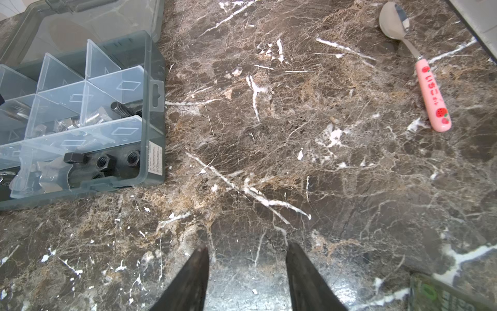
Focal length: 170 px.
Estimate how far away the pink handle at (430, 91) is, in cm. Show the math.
Actual size ≈ 8.3 cm
Opposite edges: (421, 59), (443, 131)
Size in the image = √((443 - 421)² + (131 - 59)²) = 75 px
Depth = focal length × actual size / size in the image = 170 × 8.3 / 75 = 18.8 cm
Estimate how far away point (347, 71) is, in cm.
23.5
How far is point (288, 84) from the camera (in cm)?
24.2
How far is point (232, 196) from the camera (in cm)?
21.3
